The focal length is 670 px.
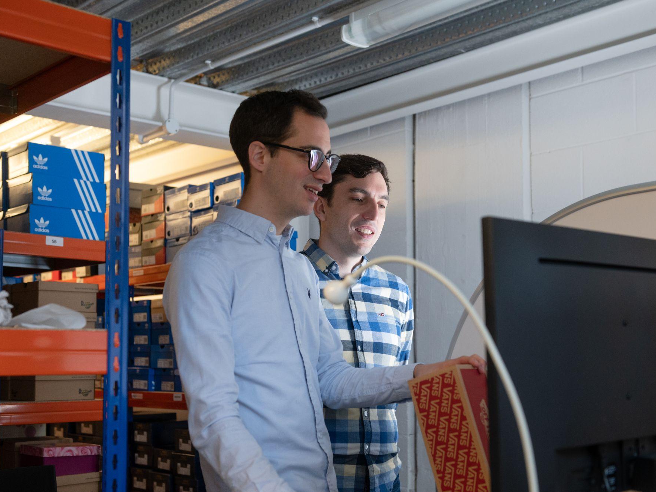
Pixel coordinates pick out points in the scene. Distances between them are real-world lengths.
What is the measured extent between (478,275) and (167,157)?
308cm

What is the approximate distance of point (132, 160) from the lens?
18.1 ft

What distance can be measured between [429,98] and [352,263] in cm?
124

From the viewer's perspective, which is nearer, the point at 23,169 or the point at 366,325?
the point at 366,325

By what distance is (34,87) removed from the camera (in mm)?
1961

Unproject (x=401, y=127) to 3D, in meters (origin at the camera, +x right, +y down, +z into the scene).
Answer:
(0.40, -0.65, 3.65)

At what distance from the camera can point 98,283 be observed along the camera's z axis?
4217mm

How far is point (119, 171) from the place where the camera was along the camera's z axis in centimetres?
167

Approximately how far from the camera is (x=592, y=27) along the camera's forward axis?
2.56 m

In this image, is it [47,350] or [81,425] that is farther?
[81,425]

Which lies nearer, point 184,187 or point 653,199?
point 653,199

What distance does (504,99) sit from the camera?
316 cm

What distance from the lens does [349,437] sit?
6.60 ft

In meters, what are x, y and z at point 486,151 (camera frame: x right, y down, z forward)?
(0.76, -0.45, 3.22)

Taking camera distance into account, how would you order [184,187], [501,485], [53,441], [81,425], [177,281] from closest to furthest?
[501,485] → [177,281] → [53,441] → [184,187] → [81,425]

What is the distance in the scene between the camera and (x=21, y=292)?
9.71ft

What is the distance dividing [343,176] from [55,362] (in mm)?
1238

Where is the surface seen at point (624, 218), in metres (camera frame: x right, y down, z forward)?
(1.09, -0.10, 2.45)

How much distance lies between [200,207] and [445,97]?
4.70ft

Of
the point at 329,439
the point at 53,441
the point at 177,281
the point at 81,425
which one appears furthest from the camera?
the point at 81,425

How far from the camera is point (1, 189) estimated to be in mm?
2701

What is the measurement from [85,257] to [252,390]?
1235 millimetres

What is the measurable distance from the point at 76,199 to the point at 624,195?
6.92 ft
